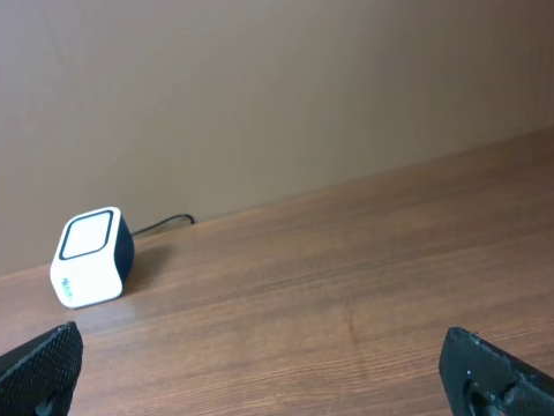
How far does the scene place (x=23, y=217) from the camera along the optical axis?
1.991 ft

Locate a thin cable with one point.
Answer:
(163, 222)

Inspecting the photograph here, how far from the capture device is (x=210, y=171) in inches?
23.70

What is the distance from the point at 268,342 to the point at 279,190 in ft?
1.036

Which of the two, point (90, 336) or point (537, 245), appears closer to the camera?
point (537, 245)

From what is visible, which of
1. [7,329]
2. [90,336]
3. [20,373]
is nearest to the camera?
[20,373]

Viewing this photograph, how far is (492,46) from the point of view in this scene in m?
0.561

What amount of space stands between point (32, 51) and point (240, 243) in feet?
1.301

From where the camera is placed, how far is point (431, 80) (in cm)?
57.4

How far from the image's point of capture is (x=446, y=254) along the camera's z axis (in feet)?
1.327

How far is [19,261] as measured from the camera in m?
0.640

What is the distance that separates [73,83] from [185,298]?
0.352m

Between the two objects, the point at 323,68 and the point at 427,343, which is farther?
the point at 323,68

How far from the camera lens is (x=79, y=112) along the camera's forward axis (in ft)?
1.787

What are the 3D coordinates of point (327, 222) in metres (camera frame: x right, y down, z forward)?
(0.070, 0.020, 0.530)

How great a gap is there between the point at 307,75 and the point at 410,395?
0.437m

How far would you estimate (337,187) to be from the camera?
2.030ft

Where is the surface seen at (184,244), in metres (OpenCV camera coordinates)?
(-0.144, 0.056, 0.575)
